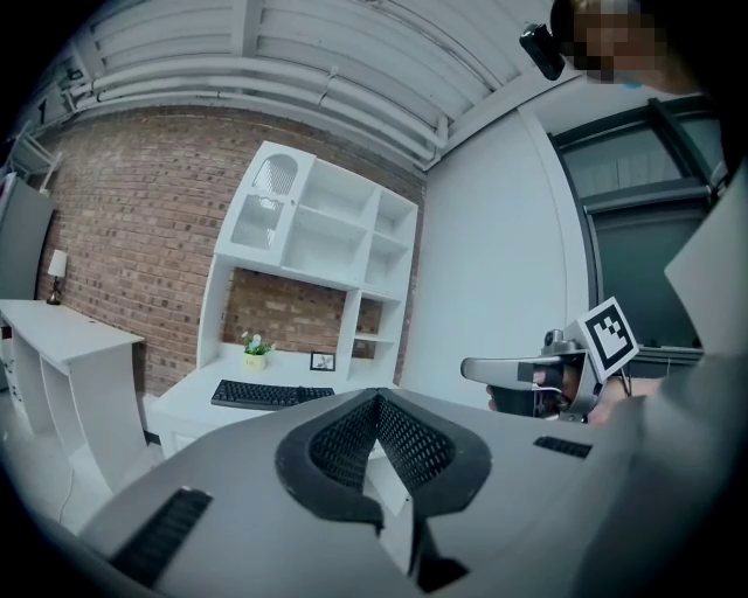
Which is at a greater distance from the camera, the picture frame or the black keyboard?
the picture frame
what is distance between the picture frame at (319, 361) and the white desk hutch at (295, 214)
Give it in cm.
about 81.8 cm
